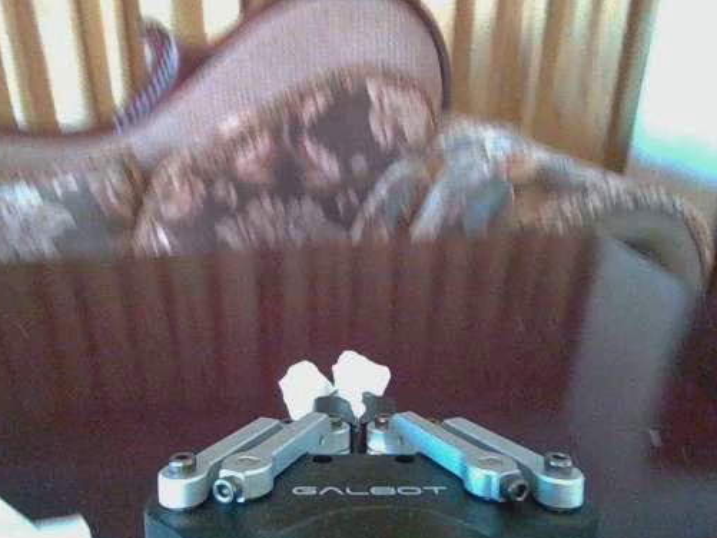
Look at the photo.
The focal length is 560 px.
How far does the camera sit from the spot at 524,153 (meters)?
Approx. 1.166 m.
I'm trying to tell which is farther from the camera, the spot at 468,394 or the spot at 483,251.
The spot at 483,251.
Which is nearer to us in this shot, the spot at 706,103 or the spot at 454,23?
The spot at 706,103.
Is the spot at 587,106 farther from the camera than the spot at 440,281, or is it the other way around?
The spot at 587,106.
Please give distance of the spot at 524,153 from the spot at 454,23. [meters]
Approx. 1.174 m.
